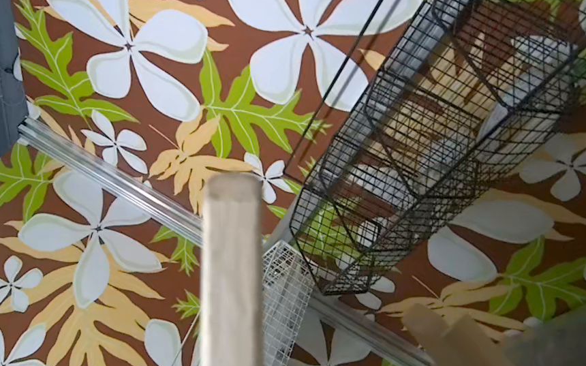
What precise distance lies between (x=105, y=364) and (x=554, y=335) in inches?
26.58

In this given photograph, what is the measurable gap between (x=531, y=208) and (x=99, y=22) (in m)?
0.63

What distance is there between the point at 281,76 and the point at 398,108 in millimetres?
151

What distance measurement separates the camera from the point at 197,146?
29.60 inches

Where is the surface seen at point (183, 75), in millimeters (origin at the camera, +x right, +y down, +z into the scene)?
(-163, -144, 655)

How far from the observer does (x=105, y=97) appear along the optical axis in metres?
0.73

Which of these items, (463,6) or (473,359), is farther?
(463,6)

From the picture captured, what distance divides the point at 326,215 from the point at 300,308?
14.5 cm

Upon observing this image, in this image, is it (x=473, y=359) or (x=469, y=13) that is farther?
(x=469, y=13)

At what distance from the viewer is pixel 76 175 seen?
867 mm

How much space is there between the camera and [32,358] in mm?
666

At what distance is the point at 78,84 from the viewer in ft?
2.41

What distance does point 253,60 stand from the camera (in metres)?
0.61

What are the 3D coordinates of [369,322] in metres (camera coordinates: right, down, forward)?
(0.142, 0.257, 0.928)

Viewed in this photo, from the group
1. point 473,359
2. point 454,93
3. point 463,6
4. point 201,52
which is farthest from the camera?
point 201,52

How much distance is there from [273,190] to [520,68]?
382 millimetres

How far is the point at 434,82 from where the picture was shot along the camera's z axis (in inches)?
21.92

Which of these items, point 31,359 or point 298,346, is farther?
point 298,346

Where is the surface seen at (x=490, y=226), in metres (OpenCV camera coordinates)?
(0.265, 0.058, 0.680)

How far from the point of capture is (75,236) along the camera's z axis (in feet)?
2.63

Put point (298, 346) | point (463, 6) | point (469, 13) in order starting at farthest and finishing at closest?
point (298, 346) → point (469, 13) → point (463, 6)

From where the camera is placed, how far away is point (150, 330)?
0.77 m

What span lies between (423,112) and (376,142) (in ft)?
0.24
